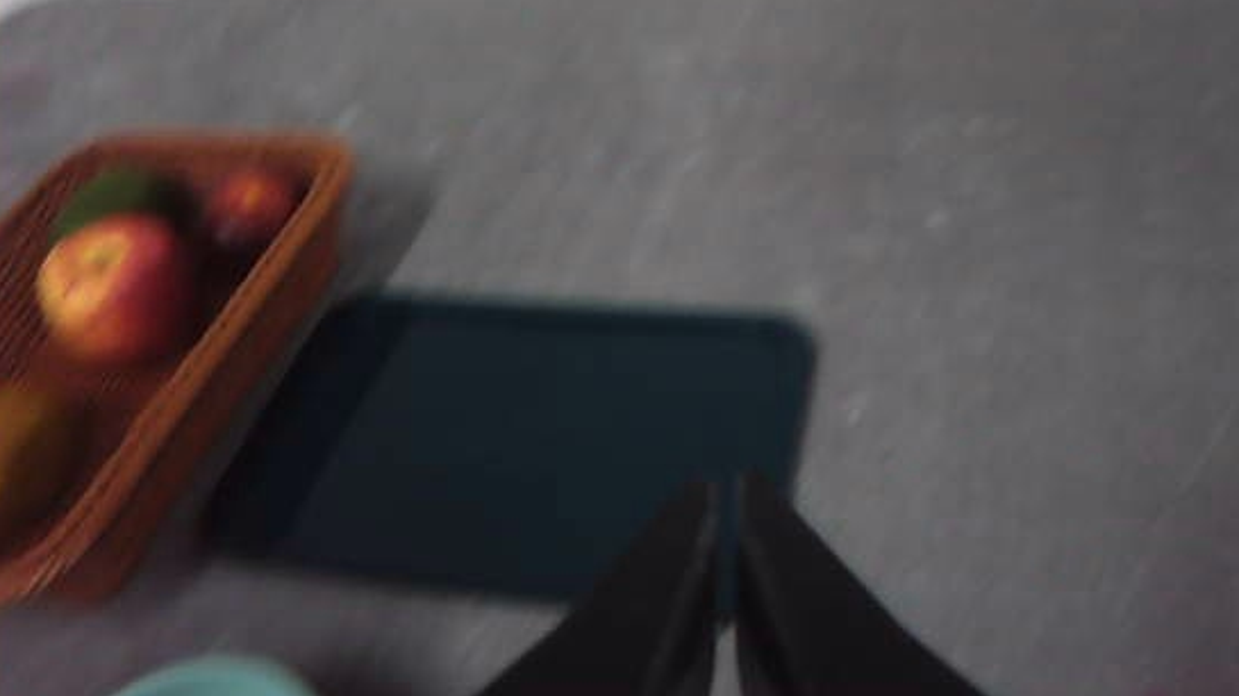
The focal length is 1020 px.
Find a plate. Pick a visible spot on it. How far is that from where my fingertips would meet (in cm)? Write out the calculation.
Where the fingertips would meet: at (728, 506), depth: about 12.3 cm
Plate: at (535, 435), depth: about 48.2 cm
Forward = object depth - fingertip depth = 48.2 - 12.3 = 35.9 cm
Right of the fingertips: about -8.8 cm
Down from the fingertips: about 5.3 cm
Distance = sqrt(forward^2 + right^2 + down^2) = sqrt(35.9^2 + (-8.8)^2 + 5.3^2) = 37.3 cm
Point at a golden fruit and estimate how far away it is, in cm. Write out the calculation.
Pixel: (14, 442)
Edge pixels: (26, 385), (26, 524)
Size in the image = 524 - 385 = 139 px
Actual size: about 6.4 cm
Depth = focal length * actual size / size in the image = 1020 * 6.4 / 139 = 47.0 cm
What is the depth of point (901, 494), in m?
0.437
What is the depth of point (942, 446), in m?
0.451
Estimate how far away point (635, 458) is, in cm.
46.5
